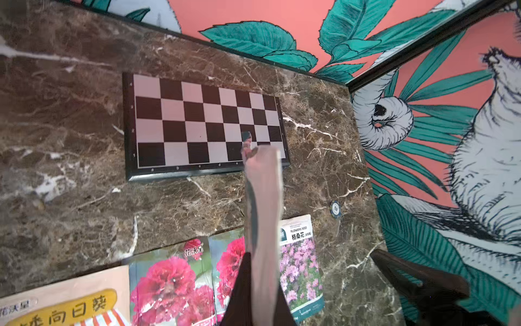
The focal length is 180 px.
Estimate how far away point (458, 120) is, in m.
0.457
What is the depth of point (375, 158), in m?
0.618
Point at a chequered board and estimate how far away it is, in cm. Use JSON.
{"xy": [190, 119], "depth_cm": 28.8}
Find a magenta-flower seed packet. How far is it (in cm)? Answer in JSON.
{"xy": [171, 272], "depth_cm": 25.3}
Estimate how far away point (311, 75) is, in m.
0.533
